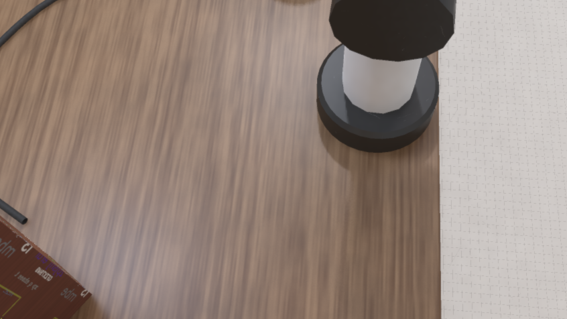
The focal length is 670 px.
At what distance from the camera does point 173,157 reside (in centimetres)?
58.7

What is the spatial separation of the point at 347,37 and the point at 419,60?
88 mm

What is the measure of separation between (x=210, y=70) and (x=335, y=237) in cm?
19.9

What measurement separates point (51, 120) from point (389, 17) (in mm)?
341

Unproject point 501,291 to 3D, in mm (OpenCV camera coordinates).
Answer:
(471, 286, 1438)

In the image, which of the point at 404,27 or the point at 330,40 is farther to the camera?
the point at 330,40

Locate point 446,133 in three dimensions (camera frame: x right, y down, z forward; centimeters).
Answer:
(39.3, -6.4, 160.3)

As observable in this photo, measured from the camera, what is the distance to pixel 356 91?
1.778ft

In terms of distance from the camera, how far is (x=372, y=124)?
554mm

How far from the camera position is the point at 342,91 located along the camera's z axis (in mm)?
568

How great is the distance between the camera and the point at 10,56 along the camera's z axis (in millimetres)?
639

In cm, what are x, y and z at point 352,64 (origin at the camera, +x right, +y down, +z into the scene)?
(5.4, -7.4, 51.6)

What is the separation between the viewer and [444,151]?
1583mm

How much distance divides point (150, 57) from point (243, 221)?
190 mm

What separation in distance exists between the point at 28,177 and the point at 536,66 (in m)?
1.410

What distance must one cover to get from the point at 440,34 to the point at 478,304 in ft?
3.675

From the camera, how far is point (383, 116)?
1.824ft

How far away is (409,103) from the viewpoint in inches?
22.07

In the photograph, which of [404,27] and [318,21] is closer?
[404,27]

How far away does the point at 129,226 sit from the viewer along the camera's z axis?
0.561 metres
